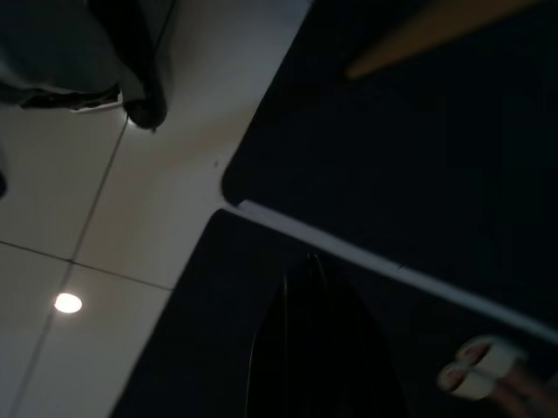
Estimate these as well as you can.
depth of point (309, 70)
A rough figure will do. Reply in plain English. In this image, the depth of point (309, 70) is roughly 61 cm.
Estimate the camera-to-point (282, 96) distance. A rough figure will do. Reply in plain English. The camera is separated from point (282, 96) by 61 cm.
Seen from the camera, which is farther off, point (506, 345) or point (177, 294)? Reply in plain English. Between point (506, 345) and point (177, 294), the greater distance from the camera belongs to point (506, 345).
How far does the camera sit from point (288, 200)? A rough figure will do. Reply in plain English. The distance from the camera to point (288, 200) is 68 cm.
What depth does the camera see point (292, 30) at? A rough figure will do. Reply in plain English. Point (292, 30) lies at roughly 57 cm from the camera.
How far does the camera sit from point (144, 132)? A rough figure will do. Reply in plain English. Point (144, 132) is at a depth of 61 cm.
